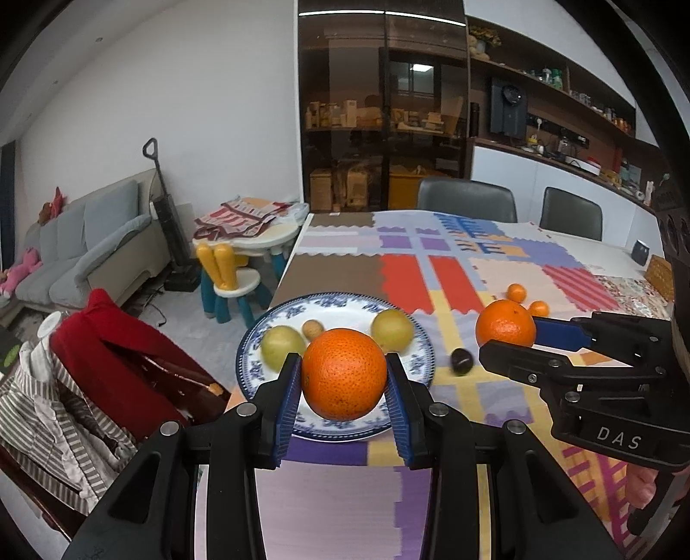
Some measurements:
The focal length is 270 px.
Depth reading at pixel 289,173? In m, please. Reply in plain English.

The distance between the camera and pixel 289,173 comes out to 1.52 m.

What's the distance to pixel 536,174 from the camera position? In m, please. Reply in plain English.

Pixel 536,174 appears at a camera distance of 1.00 m.

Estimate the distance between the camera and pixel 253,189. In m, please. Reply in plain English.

The z-distance from the camera to pixel 253,189 is 1.58 m.

